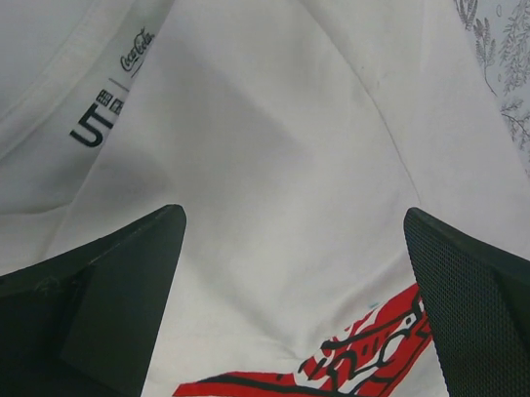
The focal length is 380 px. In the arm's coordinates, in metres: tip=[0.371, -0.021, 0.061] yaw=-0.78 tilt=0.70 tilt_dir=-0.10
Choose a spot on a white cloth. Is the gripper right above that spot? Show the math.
White cloth: pixel (309, 100)
Where the gripper would land: (243, 171)
Error right in the image ≈ 0.036 m
Error up in the image ≈ 0.029 m
Image right, in the arm's axes = (cos(yaw), sin(yaw)) = (cos(-0.78), sin(-0.78)) = (0.711, -0.703)
Image up, in the arm's axes = (-sin(yaw), cos(yaw)) = (0.703, 0.711)
Move = error right × image right + error up × image up = 0.036 × (0.711, -0.703) + 0.029 × (0.703, 0.711) = (0.046, -0.005) m
Goal = tip + move = (0.371, -0.021) + (0.046, -0.005) = (0.417, -0.026) m
Distance to move = √(0.046² + (-0.005)²) = 0.046 m
Lined up (within 0.02 m)? 0.046 ≥ 0.02, so no
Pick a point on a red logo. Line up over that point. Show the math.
Red logo: pixel (364, 361)
Where the gripper would land: (243, 171)
Error right in the image ≈ 0.102 m
Error up in the image ≈ -0.211 m
Image right, in the arm's axes = (cos(yaw), sin(yaw)) = (cos(-0.78), sin(-0.78)) = (0.711, -0.703)
Image up, in the arm's axes = (-sin(yaw), cos(yaw)) = (0.703, 0.711)
Move = error right × image right + error up × image up = 0.102 × (0.711, -0.703) + (-0.211) × (0.703, 0.711) = (-0.076, -0.222) m
Goal = tip + move = (0.371, -0.021) + (-0.076, -0.222) = (0.295, -0.243) m
Distance to move = √((-0.076)² + (-0.222)²) = 0.235 m
Already lined up (within 0.02 m)? 0.235 ≥ 0.02, so no
